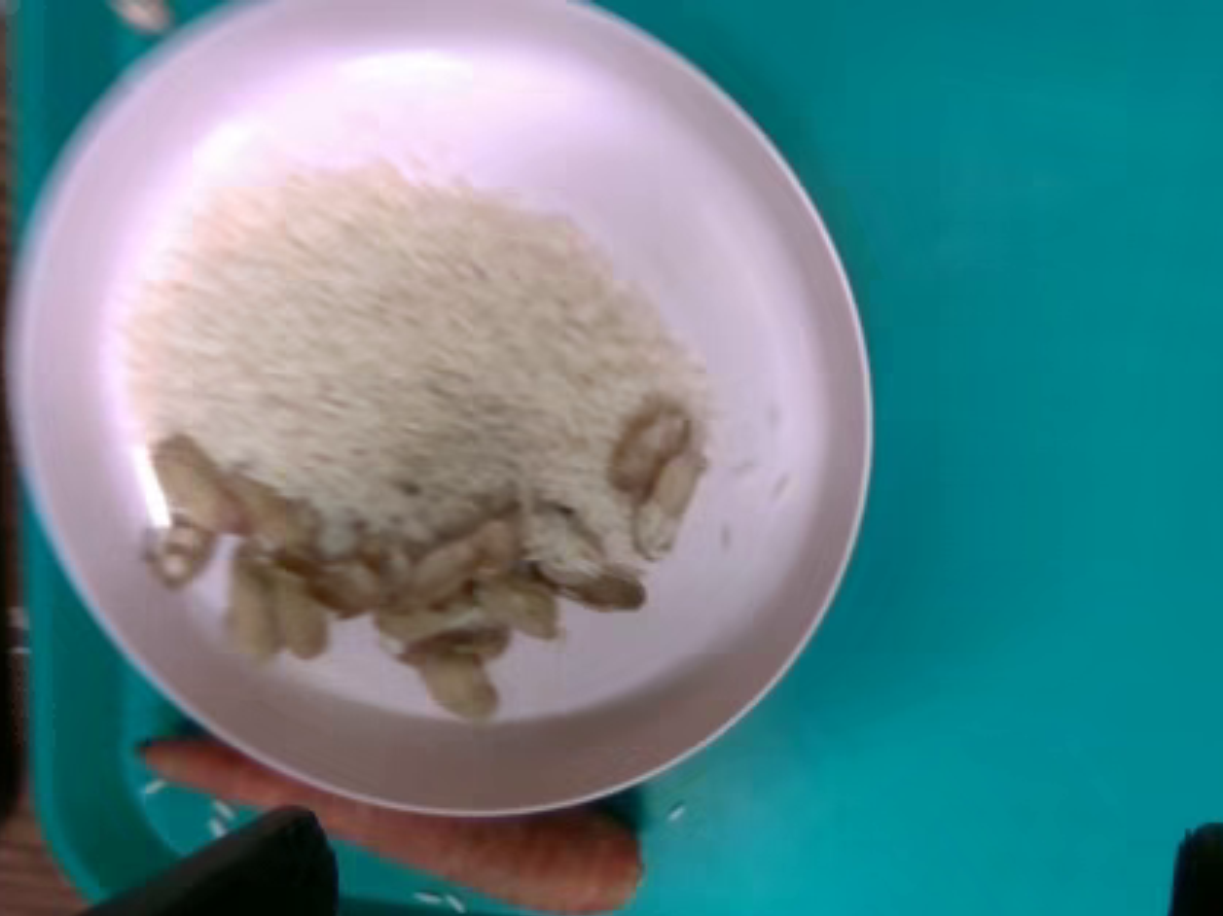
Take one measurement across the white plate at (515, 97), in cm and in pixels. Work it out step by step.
True size ~ 18.9 cm
Opposite edges: (13, 406), (868, 406)
Apparent size = 868 - 13 = 855 px
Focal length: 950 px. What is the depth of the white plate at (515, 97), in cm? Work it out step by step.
Distance from the camera = focal length * true size / apparent size = 950 * 18.9 / 855 = 21.0 cm
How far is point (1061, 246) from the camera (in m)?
0.220
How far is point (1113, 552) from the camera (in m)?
0.241
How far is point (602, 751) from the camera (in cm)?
23.9
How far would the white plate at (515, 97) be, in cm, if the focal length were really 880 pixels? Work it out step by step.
Distance from the camera = focal length * true size / apparent size = 880 * 18.9 / 855 = 19.5 cm
